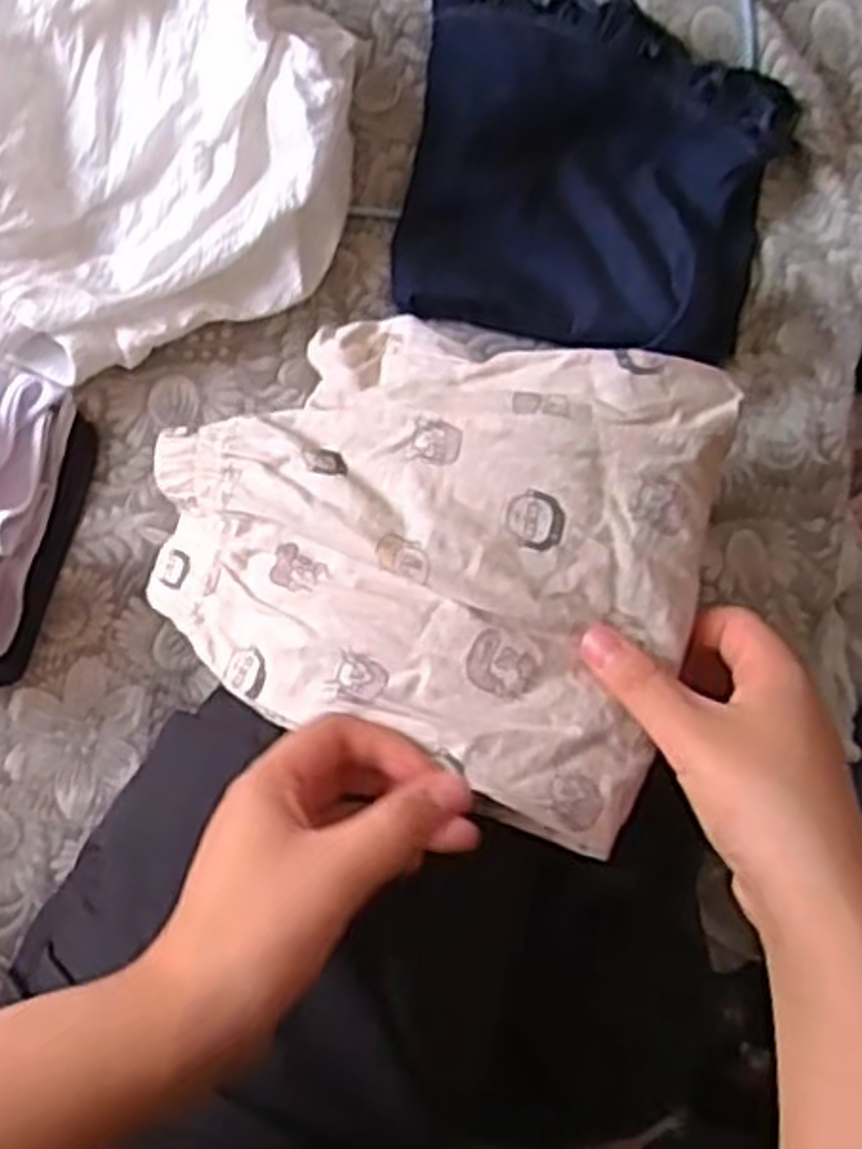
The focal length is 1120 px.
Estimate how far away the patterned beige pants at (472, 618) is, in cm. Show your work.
Opposite edges: (153, 472), (698, 607)
True size ≈ 23.8 cm
Apparent size = √((698 - 153)² + (607 - 472)²) = 561 px
Depth = focal length · true size / apparent size = 1120 · 23.8 / 561 = 47.5 cm
